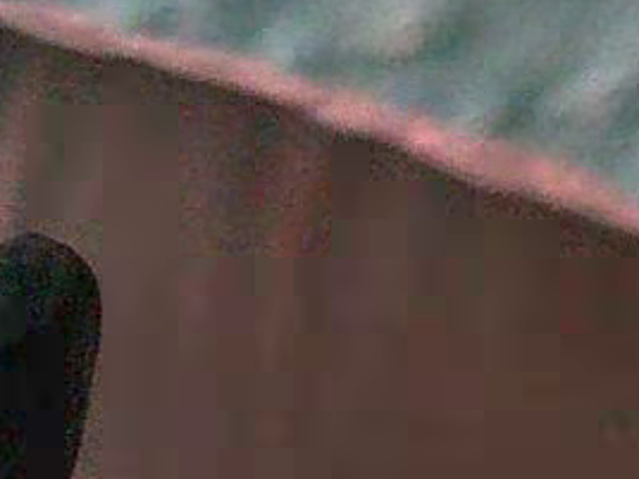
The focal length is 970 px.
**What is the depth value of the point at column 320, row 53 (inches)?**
4.9 in.

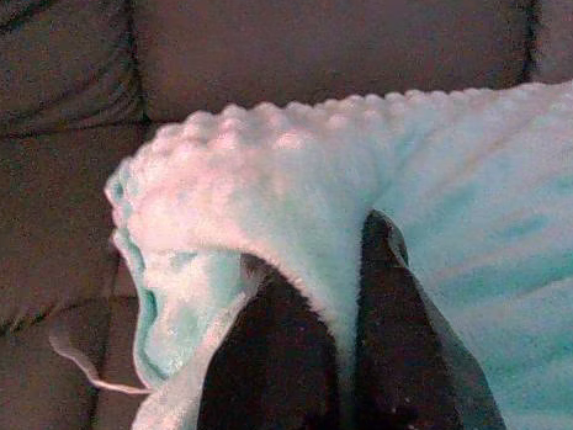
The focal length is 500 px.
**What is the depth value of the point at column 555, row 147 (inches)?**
5.4 in.

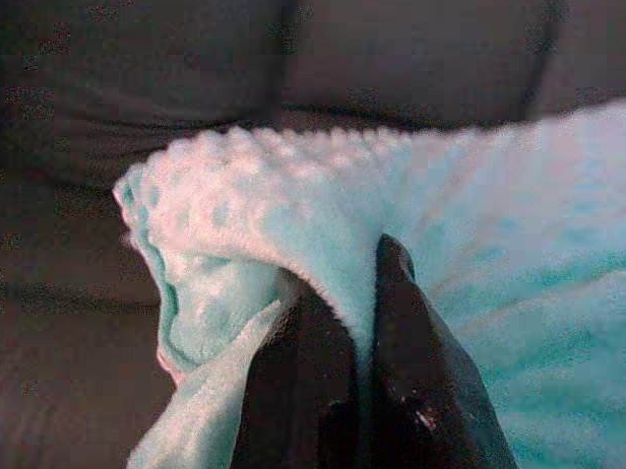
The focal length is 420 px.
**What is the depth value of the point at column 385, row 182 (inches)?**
5.0 in.

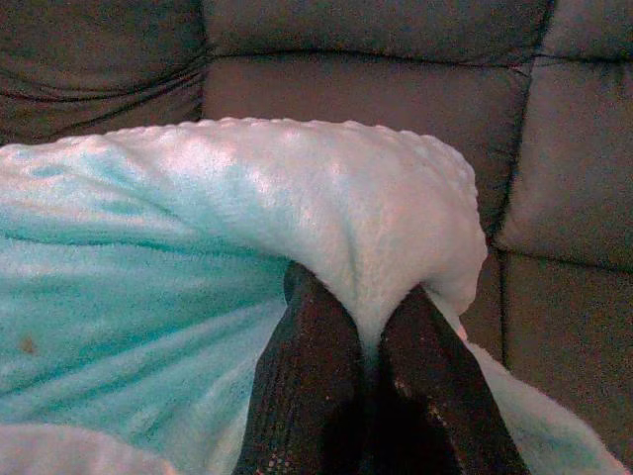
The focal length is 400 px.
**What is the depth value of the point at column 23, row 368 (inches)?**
3.7 in.

